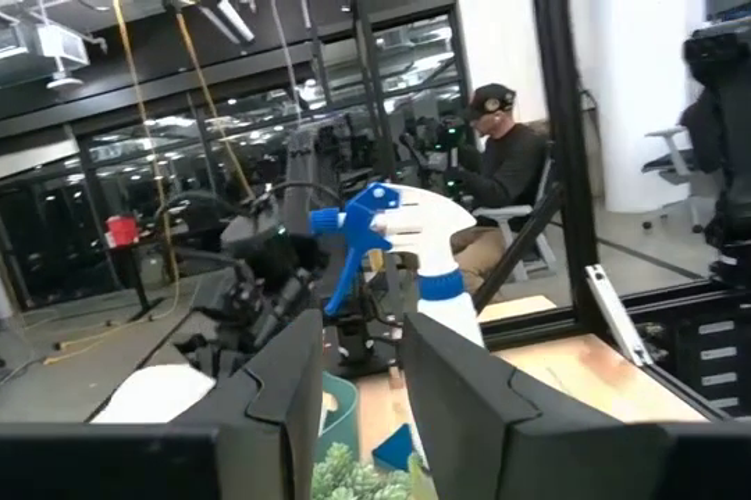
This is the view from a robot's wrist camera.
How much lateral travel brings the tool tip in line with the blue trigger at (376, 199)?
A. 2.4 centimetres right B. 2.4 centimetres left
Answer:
A
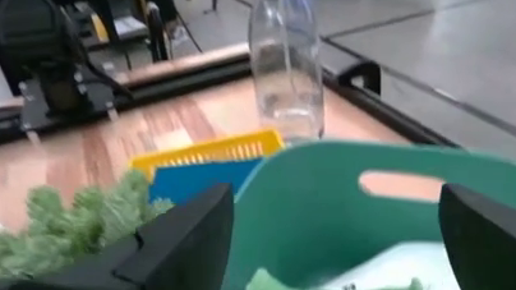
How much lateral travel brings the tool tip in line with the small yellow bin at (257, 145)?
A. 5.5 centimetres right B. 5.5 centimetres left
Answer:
B
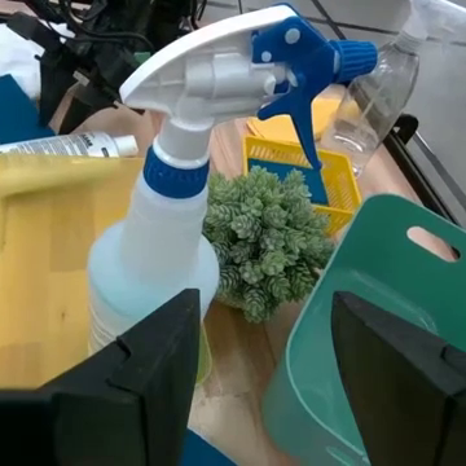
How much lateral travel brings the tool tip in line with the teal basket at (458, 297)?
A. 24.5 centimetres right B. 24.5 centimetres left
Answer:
A
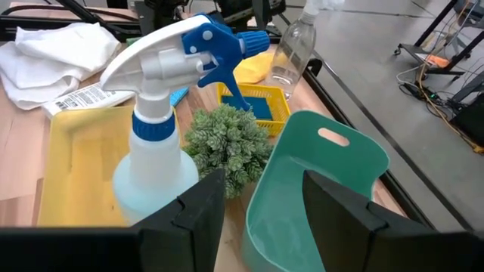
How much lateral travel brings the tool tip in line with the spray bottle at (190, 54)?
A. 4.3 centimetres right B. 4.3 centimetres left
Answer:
B
